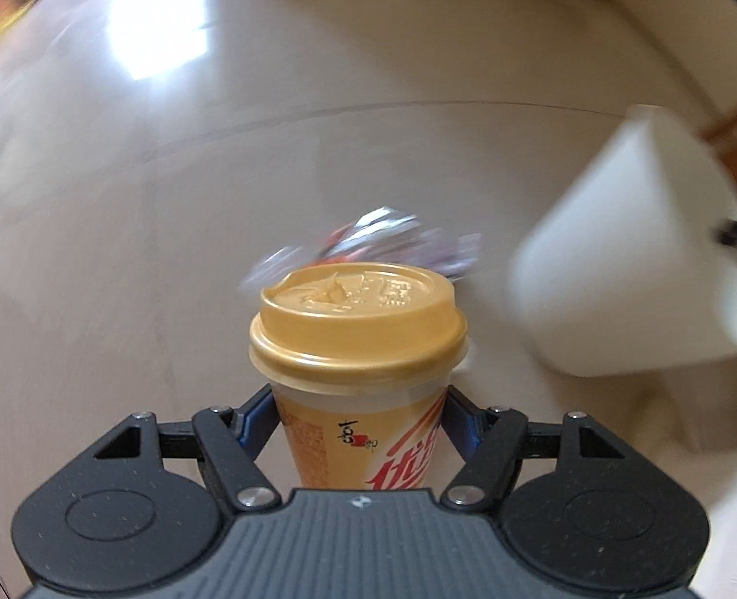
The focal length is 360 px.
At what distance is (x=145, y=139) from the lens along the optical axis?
0.415 meters

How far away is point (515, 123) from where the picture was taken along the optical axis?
531 millimetres

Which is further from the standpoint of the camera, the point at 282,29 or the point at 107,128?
the point at 282,29

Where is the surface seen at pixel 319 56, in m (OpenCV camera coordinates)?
(-0.084, -0.432, 0.515)

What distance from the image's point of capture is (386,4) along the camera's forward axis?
2.039 feet

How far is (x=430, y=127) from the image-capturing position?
1.605ft

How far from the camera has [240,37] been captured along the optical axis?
0.515 m

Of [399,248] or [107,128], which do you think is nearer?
[399,248]

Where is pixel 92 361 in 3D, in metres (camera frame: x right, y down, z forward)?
(-0.323, 0.071, 0.317)

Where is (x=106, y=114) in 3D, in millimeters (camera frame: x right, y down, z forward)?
(-451, -325, 423)

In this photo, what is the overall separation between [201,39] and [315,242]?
1.779 feet

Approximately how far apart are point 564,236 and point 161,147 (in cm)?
53.0

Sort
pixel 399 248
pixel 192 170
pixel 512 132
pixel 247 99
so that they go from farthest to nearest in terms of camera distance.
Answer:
pixel 512 132, pixel 247 99, pixel 192 170, pixel 399 248

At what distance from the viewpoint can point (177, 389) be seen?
0.328 meters

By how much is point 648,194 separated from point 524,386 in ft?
0.882

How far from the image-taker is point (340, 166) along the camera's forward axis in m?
0.441

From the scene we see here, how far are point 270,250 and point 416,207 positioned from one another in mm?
190

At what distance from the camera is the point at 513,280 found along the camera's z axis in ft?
1.401

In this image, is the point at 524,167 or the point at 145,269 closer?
the point at 145,269

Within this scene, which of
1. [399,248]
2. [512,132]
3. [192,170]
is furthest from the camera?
[512,132]

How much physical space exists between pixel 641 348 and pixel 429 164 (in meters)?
0.357

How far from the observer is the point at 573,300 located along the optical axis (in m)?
0.306

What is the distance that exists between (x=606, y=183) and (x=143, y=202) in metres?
0.519
